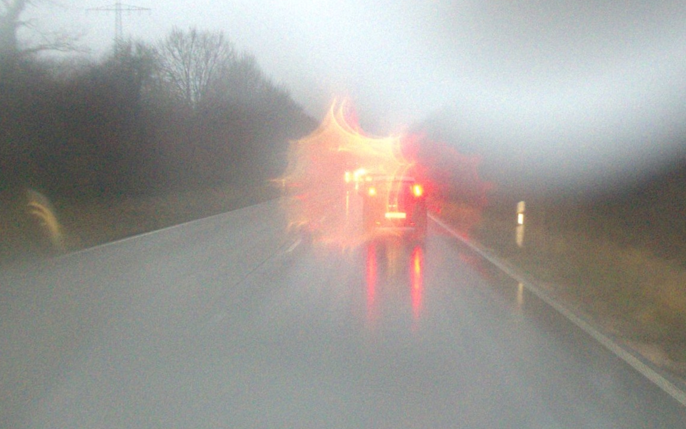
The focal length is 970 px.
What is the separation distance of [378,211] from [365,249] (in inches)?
37.2

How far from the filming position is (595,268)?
51.4ft

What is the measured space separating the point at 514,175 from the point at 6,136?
48.1 feet

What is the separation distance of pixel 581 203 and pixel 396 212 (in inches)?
240

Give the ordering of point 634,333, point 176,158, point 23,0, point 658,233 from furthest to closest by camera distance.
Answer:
point 176,158 → point 23,0 → point 658,233 → point 634,333

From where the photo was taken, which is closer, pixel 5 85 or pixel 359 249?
pixel 359 249

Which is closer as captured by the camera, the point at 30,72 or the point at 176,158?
the point at 30,72

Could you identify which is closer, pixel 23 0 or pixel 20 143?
pixel 20 143

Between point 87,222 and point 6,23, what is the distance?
758 centimetres

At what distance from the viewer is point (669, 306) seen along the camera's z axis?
1020 centimetres

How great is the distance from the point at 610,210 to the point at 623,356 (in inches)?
820

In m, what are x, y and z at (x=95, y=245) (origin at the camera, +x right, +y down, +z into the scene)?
(-5.03, 0.58, 19.99)

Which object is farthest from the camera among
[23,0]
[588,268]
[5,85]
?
[23,0]

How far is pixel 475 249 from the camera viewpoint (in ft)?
62.4

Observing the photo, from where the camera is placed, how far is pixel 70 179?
100 feet

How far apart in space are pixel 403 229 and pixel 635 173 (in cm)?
918

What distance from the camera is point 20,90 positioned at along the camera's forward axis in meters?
28.7

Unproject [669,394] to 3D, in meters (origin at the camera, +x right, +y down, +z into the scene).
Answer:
(2.36, 1.24, 6.94)

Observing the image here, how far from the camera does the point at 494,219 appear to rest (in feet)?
62.0

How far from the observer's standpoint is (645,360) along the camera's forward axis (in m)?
8.05

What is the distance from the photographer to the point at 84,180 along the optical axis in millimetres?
33239

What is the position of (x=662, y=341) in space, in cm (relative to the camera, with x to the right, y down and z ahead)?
(295, 112, 882)

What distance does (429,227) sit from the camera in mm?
23650
